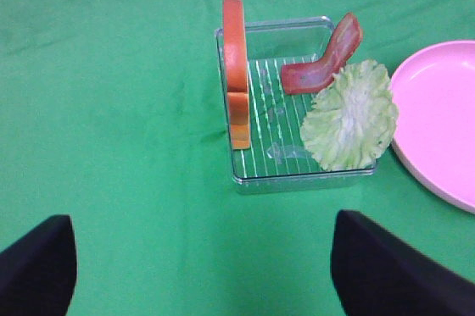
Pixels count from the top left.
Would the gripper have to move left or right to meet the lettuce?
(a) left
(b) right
(b) right
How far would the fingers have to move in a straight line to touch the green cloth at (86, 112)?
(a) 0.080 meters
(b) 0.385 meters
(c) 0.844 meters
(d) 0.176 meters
(b) 0.385 meters
